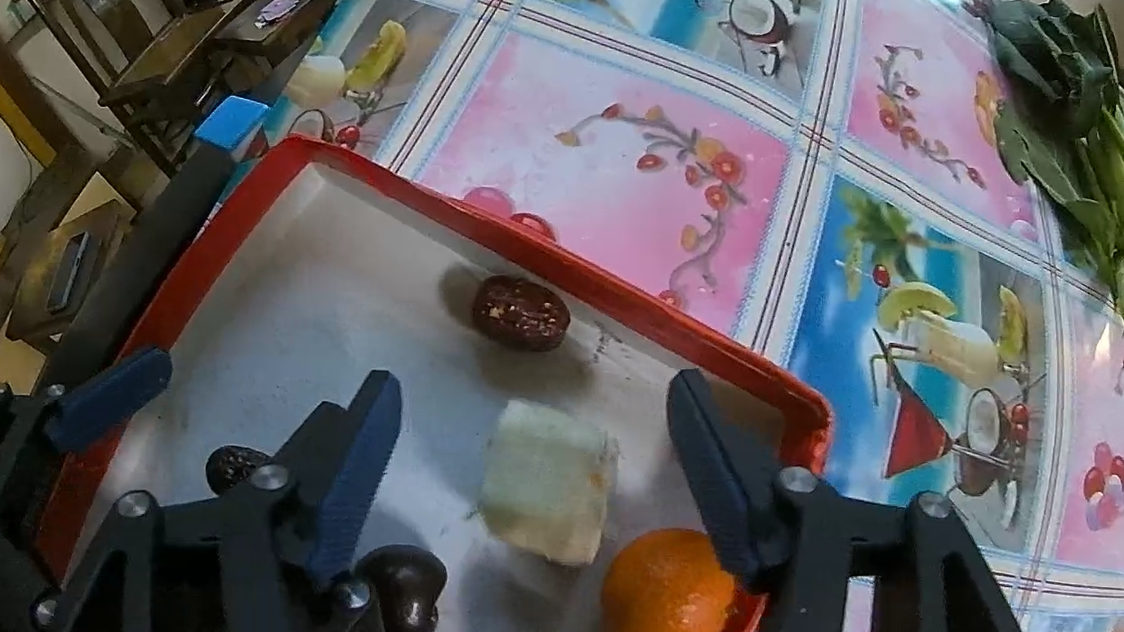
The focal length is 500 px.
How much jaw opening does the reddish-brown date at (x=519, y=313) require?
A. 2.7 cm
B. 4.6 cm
A. 2.7 cm

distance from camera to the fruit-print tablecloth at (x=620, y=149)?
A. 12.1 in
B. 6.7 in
B. 6.7 in

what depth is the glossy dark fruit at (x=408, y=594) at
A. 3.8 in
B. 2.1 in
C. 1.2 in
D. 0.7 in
A. 3.8 in

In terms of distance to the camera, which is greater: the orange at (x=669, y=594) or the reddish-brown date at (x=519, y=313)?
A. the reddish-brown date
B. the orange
A. the reddish-brown date

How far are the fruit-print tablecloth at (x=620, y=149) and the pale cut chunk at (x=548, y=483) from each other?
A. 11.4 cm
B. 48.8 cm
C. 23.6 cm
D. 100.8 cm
A. 11.4 cm

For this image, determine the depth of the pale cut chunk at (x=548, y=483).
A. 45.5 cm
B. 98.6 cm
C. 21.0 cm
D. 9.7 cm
D. 9.7 cm

